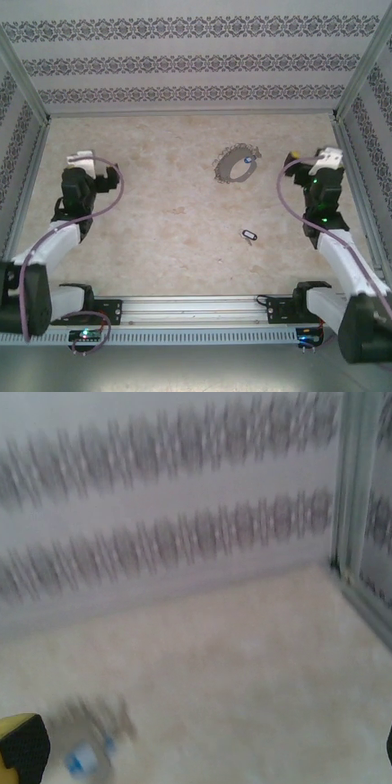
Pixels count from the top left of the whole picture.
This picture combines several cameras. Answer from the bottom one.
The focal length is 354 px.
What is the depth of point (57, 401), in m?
0.401
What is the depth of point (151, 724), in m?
0.361
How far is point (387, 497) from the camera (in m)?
0.469
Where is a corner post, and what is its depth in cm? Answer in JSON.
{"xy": [351, 479], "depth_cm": 50.8}
